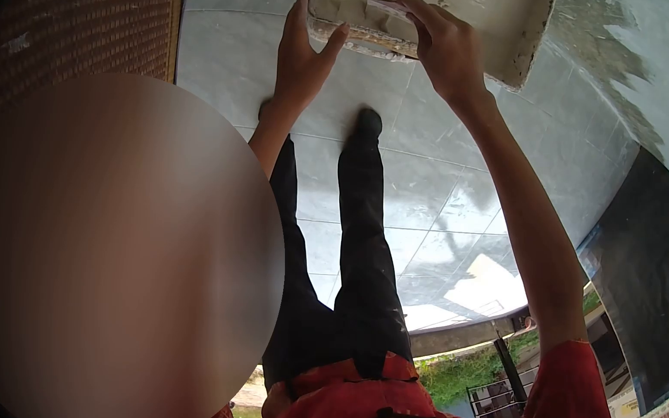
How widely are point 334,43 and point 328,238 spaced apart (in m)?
1.082

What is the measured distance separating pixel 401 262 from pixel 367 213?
90.2 centimetres

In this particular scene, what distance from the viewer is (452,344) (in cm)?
228.7

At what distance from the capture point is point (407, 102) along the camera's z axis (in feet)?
2.869

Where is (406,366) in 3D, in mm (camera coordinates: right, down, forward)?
(136, 316, 446)

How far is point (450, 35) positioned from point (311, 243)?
1.194 metres

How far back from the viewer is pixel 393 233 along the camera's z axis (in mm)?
1353

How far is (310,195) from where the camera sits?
1.093m

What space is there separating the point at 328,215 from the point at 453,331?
2121mm

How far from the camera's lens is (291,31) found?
262mm

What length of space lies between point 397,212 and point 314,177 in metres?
0.439

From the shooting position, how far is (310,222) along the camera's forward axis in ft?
4.019

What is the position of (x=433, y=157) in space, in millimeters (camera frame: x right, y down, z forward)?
(408, -213, 1028)

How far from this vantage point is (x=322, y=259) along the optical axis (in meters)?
1.378

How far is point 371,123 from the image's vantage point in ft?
2.830

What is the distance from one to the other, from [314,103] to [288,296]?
0.623m

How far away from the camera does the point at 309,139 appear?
0.938 meters

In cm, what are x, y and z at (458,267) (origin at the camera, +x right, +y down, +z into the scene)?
(84.0, 41.0, 164.4)
